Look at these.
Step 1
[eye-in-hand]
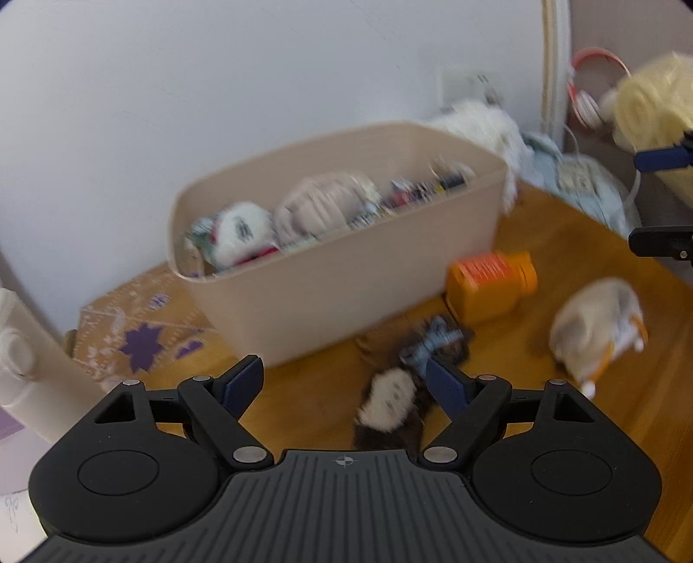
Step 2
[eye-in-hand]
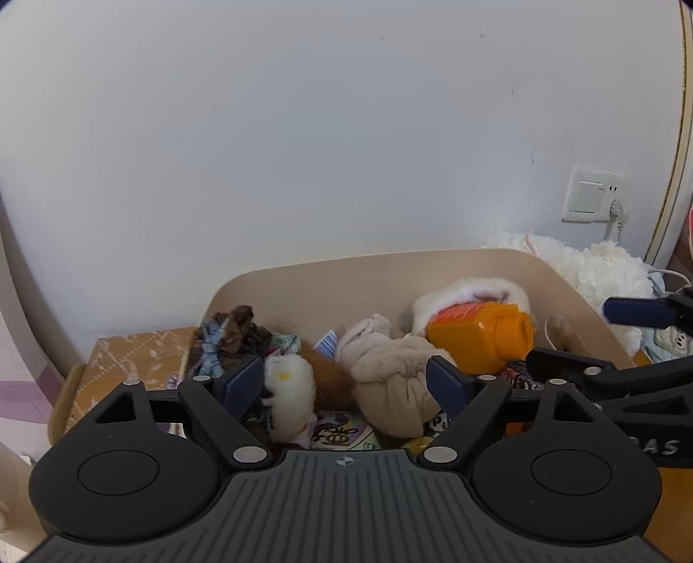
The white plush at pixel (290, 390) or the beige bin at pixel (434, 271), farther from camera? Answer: The beige bin is further away.
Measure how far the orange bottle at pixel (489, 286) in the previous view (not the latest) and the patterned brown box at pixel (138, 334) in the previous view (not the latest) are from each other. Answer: Best guess: 38.0 cm.
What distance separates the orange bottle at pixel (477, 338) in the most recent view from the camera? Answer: It's 21.4 cm away.
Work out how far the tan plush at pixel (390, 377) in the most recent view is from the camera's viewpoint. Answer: 19.3 cm, roughly.
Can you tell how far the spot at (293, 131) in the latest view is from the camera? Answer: 29.2 cm from the camera.
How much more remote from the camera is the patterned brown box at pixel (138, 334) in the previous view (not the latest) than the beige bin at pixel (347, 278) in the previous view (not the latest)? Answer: It's 10.0 cm deeper.
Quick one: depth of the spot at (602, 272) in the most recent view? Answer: I'd estimate 23.7 cm.
